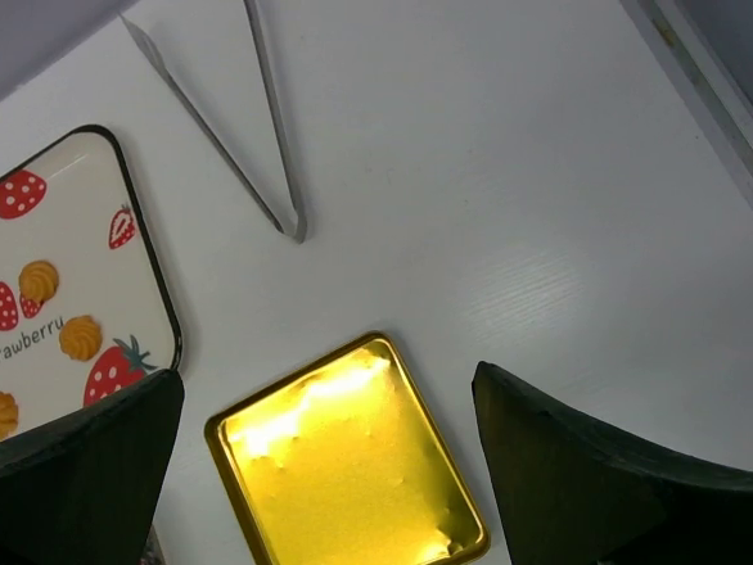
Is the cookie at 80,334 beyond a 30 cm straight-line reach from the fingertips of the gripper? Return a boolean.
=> true
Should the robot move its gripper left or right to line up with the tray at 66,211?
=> left
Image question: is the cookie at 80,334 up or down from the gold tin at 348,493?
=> up
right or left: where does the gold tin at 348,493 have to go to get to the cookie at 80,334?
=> left
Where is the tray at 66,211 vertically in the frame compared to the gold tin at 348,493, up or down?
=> up
